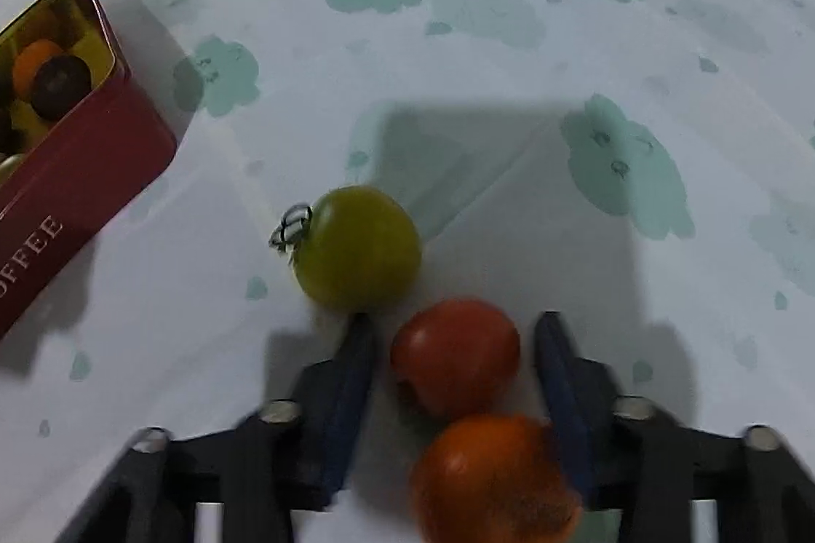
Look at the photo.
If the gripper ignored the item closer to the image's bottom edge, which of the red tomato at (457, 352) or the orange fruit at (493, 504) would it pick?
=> The red tomato
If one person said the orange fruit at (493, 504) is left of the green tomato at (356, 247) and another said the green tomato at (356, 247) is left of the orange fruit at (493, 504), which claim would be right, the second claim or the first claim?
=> The second claim
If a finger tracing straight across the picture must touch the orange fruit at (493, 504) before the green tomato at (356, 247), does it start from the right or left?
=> Right
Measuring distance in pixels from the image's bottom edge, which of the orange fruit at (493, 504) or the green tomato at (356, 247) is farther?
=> The green tomato
